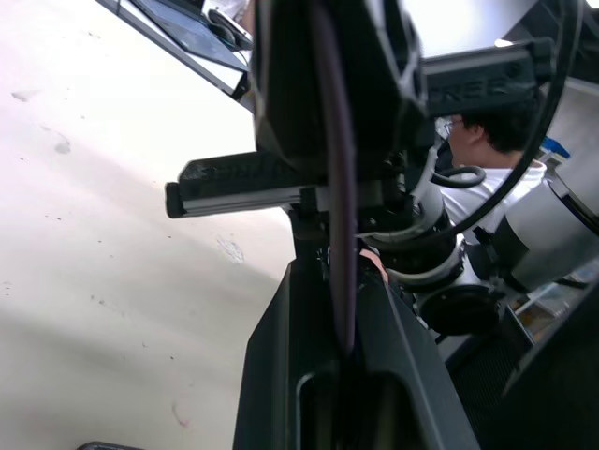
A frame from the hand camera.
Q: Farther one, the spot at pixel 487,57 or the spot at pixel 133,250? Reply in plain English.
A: It's the spot at pixel 133,250.
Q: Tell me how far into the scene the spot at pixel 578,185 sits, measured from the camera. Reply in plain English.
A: It's roughly 0.235 m from the lens.
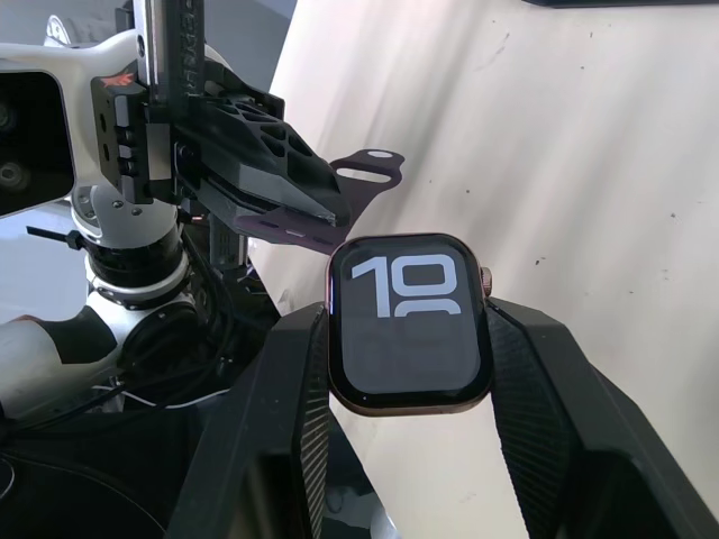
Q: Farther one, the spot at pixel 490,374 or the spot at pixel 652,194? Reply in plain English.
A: It's the spot at pixel 652,194.
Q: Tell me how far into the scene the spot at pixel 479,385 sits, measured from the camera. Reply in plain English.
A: It's roughly 0.088 m from the lens.
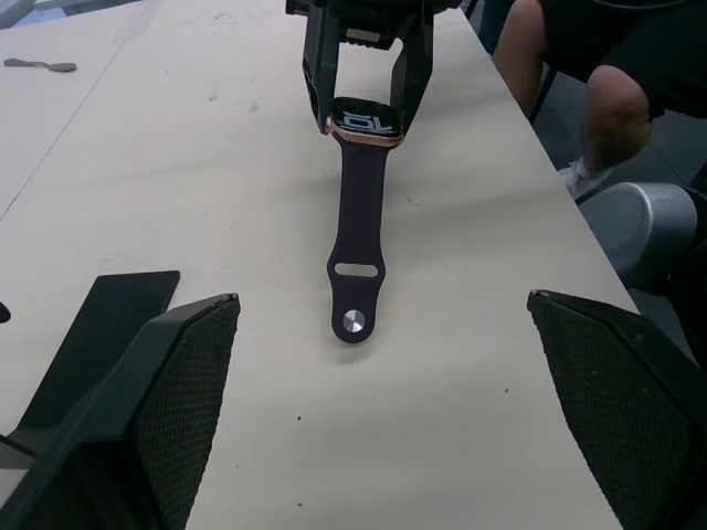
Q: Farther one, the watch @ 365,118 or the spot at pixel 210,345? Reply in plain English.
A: It's the watch @ 365,118.
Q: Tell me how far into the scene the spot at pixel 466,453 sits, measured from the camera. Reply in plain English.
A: It's roughly 0.172 m from the lens.
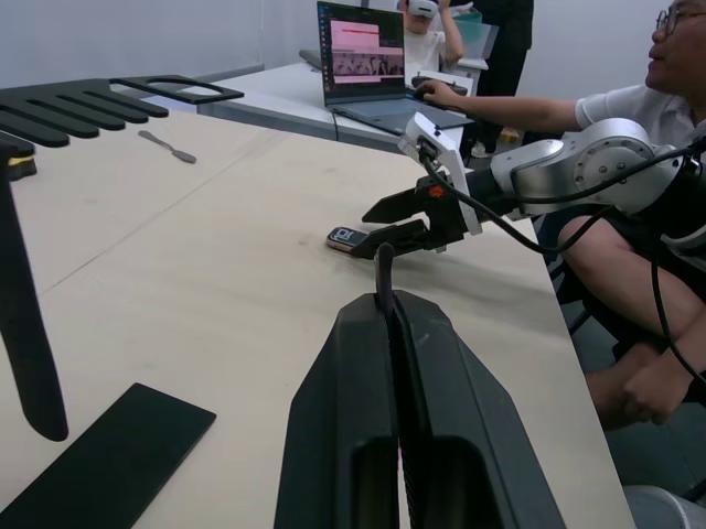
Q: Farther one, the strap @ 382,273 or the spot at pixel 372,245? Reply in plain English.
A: It's the spot at pixel 372,245.
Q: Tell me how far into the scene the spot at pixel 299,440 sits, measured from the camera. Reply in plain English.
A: It's roughly 0.063 m from the lens.
